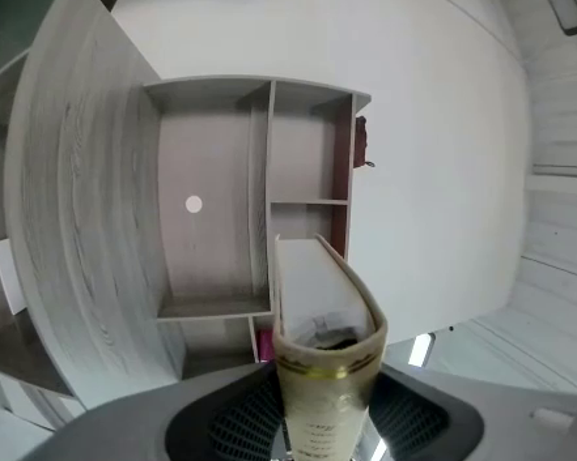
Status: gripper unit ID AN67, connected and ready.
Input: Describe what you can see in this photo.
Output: A black and grey gripper at the bottom of the view is holding a cream-coloured object with a gold band and some print on it. Behind it is a greyish wooden shelving unit with several compartments, set against a pale wall. The view looks turned sideways, and a few bright lights show near the lower right.
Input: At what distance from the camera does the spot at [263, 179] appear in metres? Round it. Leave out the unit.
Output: 0.60
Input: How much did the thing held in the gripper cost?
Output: I can't tell its price from the photo.
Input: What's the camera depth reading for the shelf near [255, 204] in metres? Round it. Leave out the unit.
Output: 0.61
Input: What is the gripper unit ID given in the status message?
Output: The gripper unit ID is AN67.
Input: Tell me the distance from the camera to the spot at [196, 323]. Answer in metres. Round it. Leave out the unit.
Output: 0.64
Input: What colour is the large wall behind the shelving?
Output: The wall is white or off-white.
